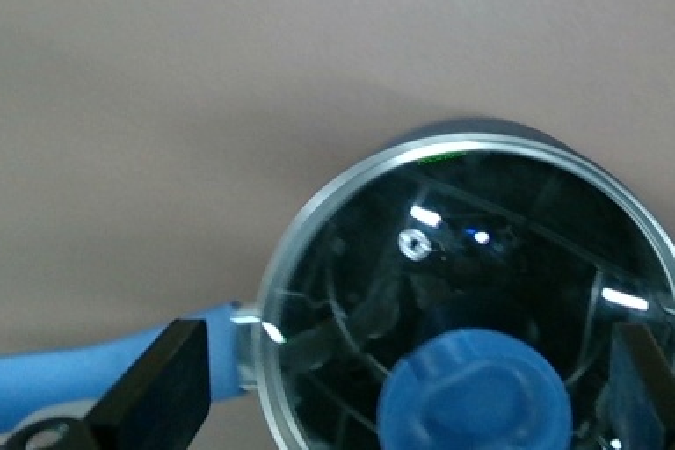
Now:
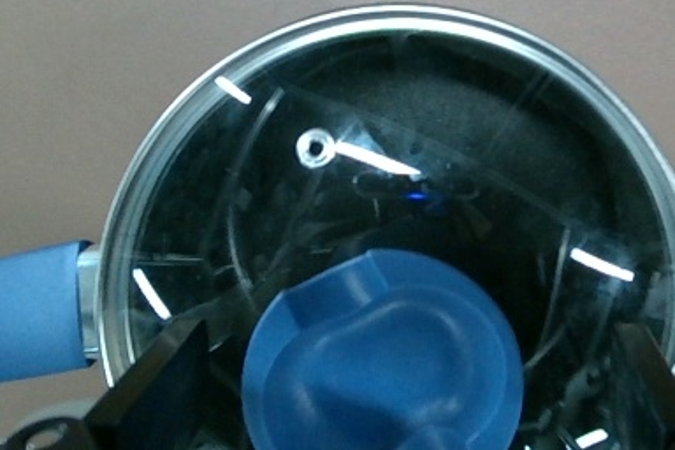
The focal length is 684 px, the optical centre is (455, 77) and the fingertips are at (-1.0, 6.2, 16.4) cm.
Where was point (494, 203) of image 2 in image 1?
[540, 249]
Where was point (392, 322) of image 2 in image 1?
[480, 375]
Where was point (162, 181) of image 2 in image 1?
[297, 265]
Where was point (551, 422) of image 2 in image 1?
[589, 431]
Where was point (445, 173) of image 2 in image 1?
[504, 232]
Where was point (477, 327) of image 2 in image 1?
[538, 378]
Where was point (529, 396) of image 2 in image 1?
[573, 414]
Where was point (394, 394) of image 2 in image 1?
[481, 425]
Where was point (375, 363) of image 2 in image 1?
[468, 404]
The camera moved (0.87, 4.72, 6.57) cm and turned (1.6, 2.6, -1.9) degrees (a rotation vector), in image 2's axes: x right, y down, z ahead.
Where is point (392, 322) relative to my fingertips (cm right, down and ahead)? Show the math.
Same point in image 1: (480, 375)
Lens distortion: small
With the camera's turn undone = (480, 375) rotated by (-1.6, -2.6, 1.9) degrees = (439, 398)
Shift in y = 398 - 322 = 76 px
Pixels from centre = 398 - 77 = 321 px
Depth = (focal length * move down - pixels from centre * move ahead) / shift = (684 * 4.72 - 321 * 6.57) / 76 = (3228.48 - 2108.97) / 76 = 1119.51 / 76 = 14.7 cm
Right of the camera = (x - centre x) * depth / focal length = (392 - 455) * 14.7 / 684 = -1.4 cm
Down from the camera = (y - centre y) * depth / focal length = (322 - 77) * 14.7 / 684 = 5.3 cm
Offset = (right, down, depth) - fingertips = (-1.4, 5.3, 14.7) - (-1.0, 6.2, 16.4) = (-0.4, -0.9, -1.7) cm
Between the fingers? maybe
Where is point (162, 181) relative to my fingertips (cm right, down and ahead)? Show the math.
Same point in image 1: (297, 265)
Lens distortion: small
With the camera's turn undone = (297, 265) rotated by (-1.6, -2.6, 1.9) degrees = (256, 282)
Shift in y = 282 - 181 = 101 px
Pixels from centre = 282 - 77 = 205 px
Depth = (focal length * move down - pixels from centre * move ahead) / shift = (684 * 4.72 - 205 * 6.57) / 101 = (3228.48 - 1346.85) / 101 = 1881.63 / 101 = 18.6 cm
Right of the camera = (x - centre x) * depth / focal length = (162 - 455) * 18.6 / 684 = -8.0 cm
Down from the camera = (y - centre y) * depth / focal length = (181 - 77) * 18.6 / 684 = 2.8 cm
Offset = (right, down, depth) - fingertips = (-8.0, 2.8, 18.6) - (-1.0, 6.2, 16.4) = (-7.0, -3.4, 2.2) cm
Between the fingers? no
